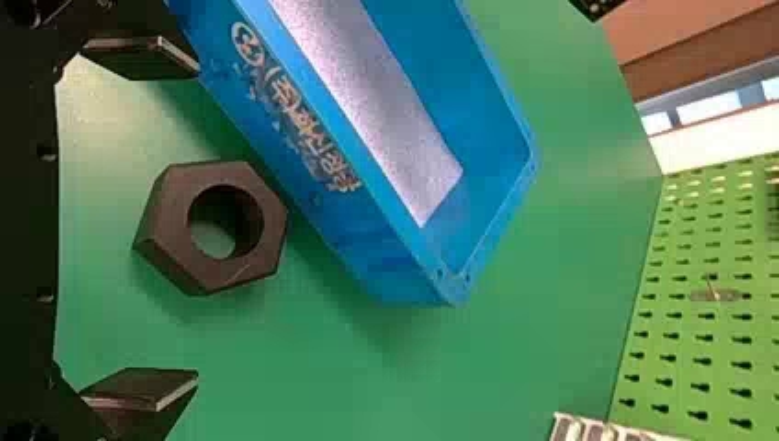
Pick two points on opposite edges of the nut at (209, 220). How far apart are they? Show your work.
Physical size ~ 8.5 cm
Opposite edges: (209, 162), (209, 293)
Size in pixels = 293 - 162 = 131 px
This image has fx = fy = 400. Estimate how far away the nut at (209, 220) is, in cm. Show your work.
Depth = focal length * physical size / size in pixels = 400 * 8.5 / 131 = 26.0 cm
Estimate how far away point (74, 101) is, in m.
0.259
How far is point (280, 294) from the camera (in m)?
0.334
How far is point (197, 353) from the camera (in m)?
0.287
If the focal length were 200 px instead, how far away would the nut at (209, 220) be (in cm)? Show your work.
Depth = focal length * physical size / size in pixels = 200 * 8.5 / 131 = 13.0 cm
